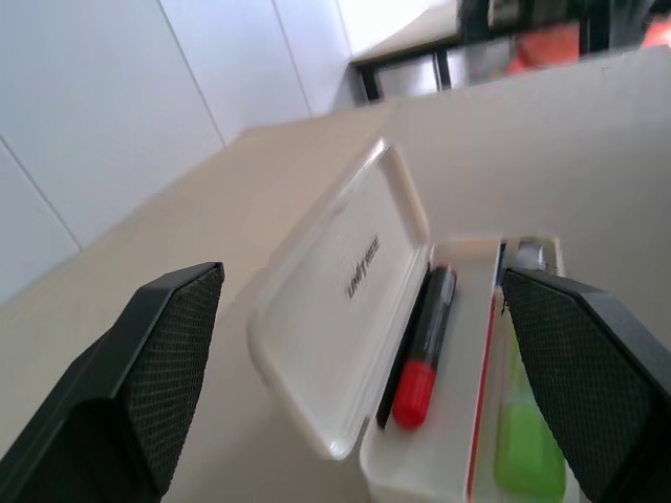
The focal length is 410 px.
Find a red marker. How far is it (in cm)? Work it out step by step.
Pixel: (417, 377)
Edges: (412, 343), (440, 350)
Apparent span = sqrt((440 - 412)**2 + (350 - 343)**2) = 29 px
Actual span ~ 1.6 cm
Depth = focal length * actual span / apparent span = 410 * 1.6 / 29 = 22.6 cm
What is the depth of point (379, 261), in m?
0.249
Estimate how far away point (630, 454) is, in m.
0.061
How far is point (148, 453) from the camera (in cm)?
6.3
